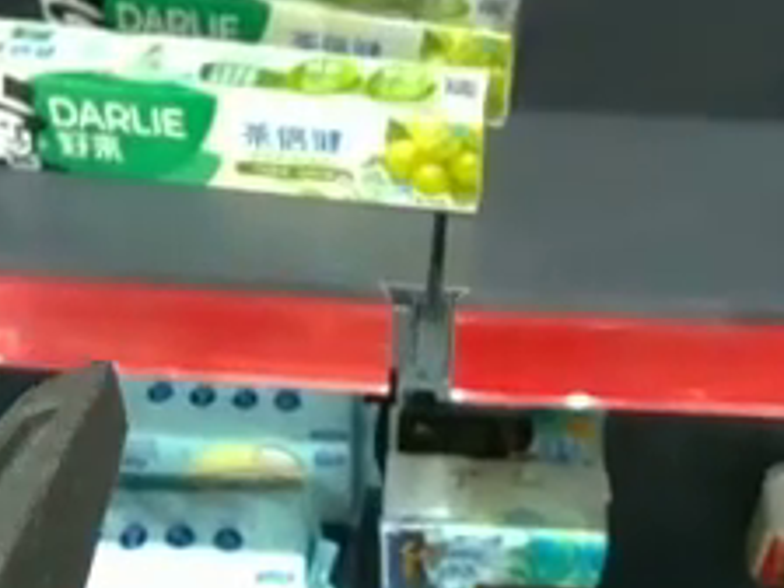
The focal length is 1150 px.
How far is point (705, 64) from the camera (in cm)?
59.2
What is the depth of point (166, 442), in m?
0.797
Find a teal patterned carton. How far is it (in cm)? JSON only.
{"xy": [495, 505], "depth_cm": 66.3}
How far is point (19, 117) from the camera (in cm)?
48.2
